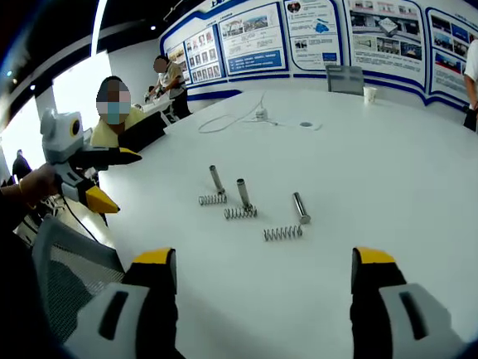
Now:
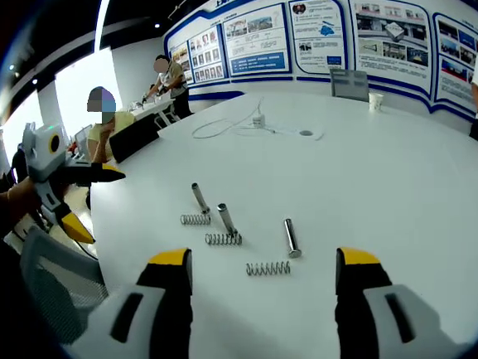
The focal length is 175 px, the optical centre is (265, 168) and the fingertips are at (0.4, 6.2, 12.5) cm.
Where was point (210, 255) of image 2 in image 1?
[228, 228]
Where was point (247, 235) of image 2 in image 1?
[261, 207]
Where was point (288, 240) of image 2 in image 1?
[298, 209]
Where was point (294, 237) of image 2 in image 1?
[303, 207]
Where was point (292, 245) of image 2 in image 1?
[301, 213]
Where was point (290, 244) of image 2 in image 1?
[300, 212]
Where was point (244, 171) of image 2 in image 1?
[253, 157]
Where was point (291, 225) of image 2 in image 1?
[299, 197]
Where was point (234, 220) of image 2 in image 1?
[248, 197]
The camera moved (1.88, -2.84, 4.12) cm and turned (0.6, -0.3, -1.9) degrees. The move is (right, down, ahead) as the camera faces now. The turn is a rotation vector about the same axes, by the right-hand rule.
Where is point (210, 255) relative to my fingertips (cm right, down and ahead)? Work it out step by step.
In image 1: (228, 228)
Lens distortion: too large to triangulate
Depth by eye ≈ 20.8 cm
Right of the camera ≈ -7.5 cm
Down from the camera ≈ 11.9 cm
Offset = (right, down, depth) - fingertips = (-7.5, 11.9, 20.8) - (0.4, 6.2, 12.5) = (-7.9, 5.7, 8.3) cm
Between the fingers? no
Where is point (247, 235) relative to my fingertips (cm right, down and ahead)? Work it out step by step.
In image 1: (261, 207)
Lens distortion: too large to triangulate
Depth by eye ≈ 23.6 cm
Right of the camera ≈ -2.5 cm
Down from the camera ≈ 9.5 cm
Offset = (right, down, depth) - fingertips = (-2.5, 9.5, 23.6) - (0.4, 6.2, 12.5) = (-2.9, 3.3, 11.1) cm
Between the fingers? no
